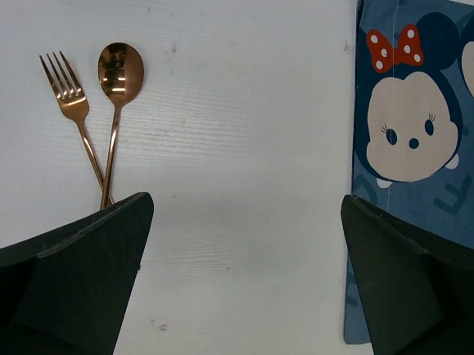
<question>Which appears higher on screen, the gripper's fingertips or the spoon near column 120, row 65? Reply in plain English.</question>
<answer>The spoon near column 120, row 65 is higher in the image.</answer>
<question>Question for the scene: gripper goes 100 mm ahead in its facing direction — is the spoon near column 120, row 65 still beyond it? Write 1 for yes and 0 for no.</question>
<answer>1</answer>
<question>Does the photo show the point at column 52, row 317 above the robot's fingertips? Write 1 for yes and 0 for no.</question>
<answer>0.</answer>
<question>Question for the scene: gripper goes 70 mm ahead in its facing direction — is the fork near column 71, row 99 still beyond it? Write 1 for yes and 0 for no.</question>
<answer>1</answer>
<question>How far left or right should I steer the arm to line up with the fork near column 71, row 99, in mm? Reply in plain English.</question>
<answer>Roughly 166 mm to the left.</answer>
